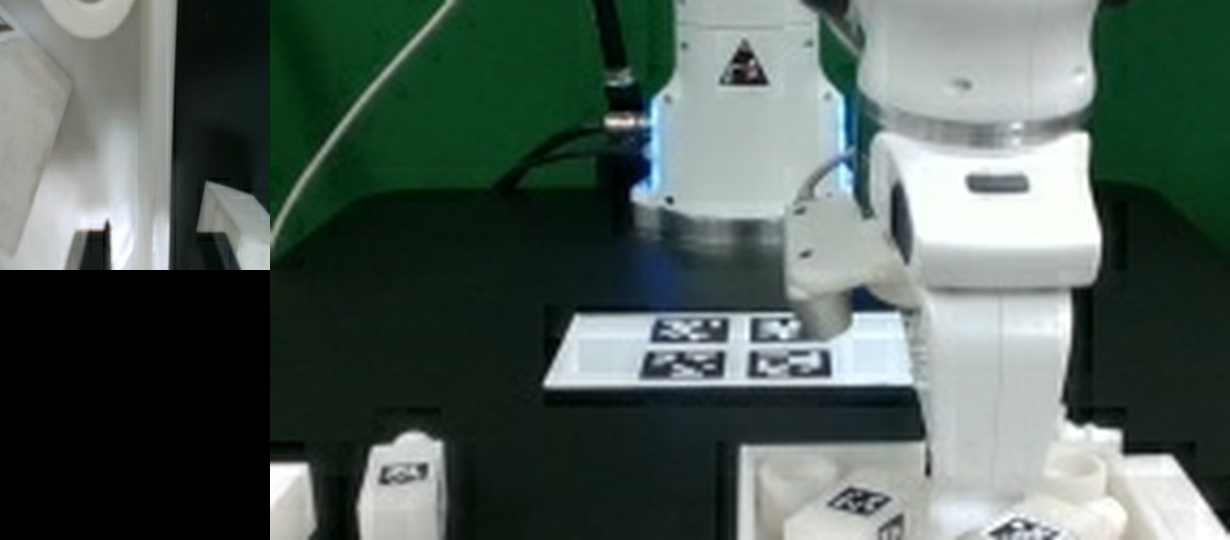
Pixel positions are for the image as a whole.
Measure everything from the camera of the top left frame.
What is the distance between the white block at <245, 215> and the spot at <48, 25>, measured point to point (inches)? 3.9 inches
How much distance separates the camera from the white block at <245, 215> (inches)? 3.9 inches
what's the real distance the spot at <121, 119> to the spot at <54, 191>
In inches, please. 1.5 inches
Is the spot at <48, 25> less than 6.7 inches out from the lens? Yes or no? Yes
